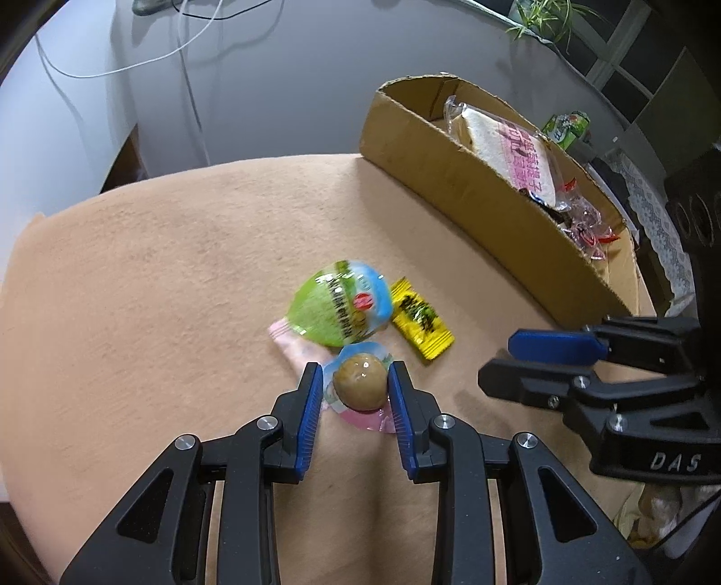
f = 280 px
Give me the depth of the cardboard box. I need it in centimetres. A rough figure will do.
around 16 centimeters
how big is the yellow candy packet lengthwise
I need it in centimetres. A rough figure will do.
around 4 centimeters
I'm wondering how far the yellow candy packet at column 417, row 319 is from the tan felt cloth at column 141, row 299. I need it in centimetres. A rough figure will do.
around 16 centimeters
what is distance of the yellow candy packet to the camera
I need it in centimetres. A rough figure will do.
around 15 centimeters
